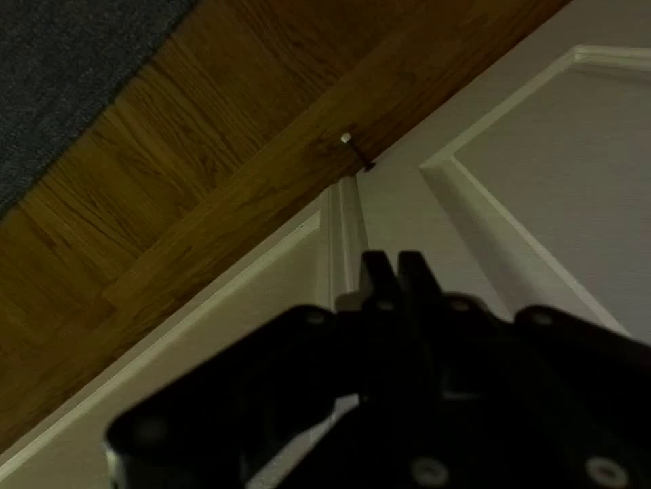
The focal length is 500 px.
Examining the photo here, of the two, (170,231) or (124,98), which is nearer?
(124,98)

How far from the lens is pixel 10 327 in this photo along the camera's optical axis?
3.615ft

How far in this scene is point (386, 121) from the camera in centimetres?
92.9

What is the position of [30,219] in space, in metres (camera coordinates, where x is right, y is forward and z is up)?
(-0.605, 1.000, 0.051)

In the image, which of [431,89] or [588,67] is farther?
[431,89]

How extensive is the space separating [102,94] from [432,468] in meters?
0.988

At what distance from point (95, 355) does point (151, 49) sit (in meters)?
0.695

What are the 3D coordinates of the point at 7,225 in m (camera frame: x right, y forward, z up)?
(-0.658, 1.004, 0.039)

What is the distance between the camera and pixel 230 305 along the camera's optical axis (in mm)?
866

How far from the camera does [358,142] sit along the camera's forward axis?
0.945 metres

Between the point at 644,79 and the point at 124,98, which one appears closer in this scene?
the point at 644,79

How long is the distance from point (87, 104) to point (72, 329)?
0.508m

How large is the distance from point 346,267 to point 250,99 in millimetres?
456

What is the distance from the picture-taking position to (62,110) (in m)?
0.915

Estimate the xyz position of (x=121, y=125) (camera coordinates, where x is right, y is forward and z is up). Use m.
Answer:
(-0.387, 0.928, 0.225)

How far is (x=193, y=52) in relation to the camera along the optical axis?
2.891 ft

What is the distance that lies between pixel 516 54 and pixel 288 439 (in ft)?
2.846

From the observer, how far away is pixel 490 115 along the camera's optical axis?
0.706 m

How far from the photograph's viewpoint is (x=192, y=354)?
0.804 meters

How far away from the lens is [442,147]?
0.741 metres

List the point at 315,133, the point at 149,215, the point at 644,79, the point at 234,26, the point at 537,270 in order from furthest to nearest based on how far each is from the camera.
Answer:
the point at 149,215 → the point at 315,133 → the point at 234,26 → the point at 644,79 → the point at 537,270

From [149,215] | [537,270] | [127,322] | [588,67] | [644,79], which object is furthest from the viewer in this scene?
[127,322]

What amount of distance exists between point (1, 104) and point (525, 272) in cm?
96.2
